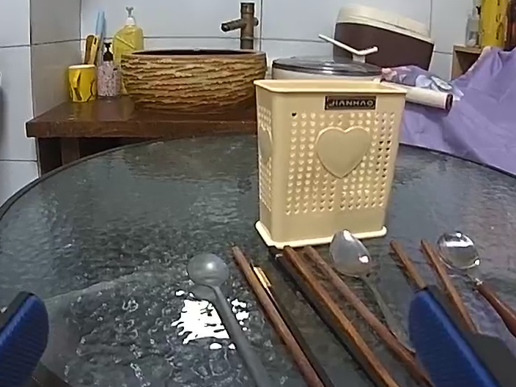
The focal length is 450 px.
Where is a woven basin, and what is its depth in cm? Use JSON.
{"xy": [190, 79], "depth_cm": 103.0}
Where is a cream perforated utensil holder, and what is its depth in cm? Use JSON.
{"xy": [330, 167], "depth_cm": 42.1}
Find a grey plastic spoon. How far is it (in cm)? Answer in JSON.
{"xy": [227, 314], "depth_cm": 33.3}
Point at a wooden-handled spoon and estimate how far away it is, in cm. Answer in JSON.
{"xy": [487, 292], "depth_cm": 32.9}
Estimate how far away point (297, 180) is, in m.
0.421
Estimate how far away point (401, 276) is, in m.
0.381
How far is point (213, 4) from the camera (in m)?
1.398
